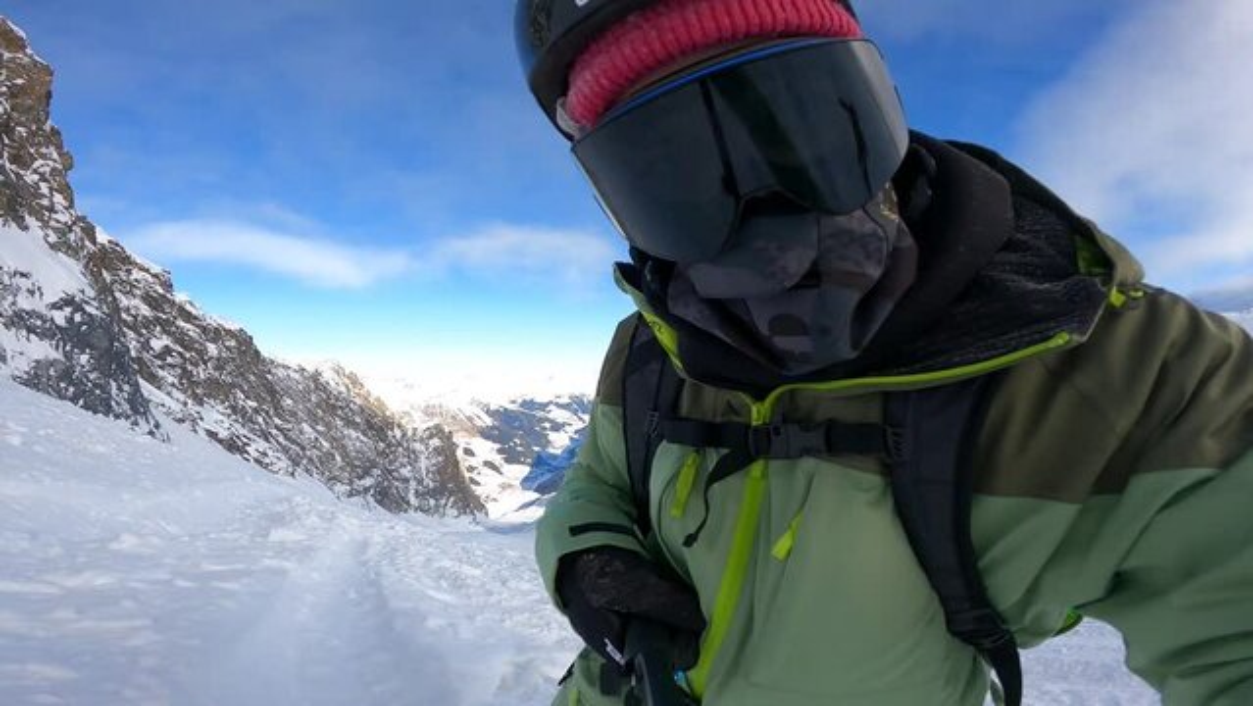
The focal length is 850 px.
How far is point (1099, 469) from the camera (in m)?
0.491
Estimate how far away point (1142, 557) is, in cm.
48.4
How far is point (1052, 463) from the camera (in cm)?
50.6
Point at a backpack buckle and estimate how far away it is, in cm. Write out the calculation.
Location: (787, 440)
Opposite edges: (750, 442), (826, 438)
Apparent size = sqrt((826 - 750)^2 + (442 - 438)^2) = 76 px
Real size ≈ 5.2 cm
Depth = focal length * real size / apparent size = 850 * 5.2 / 76 = 58.2 cm
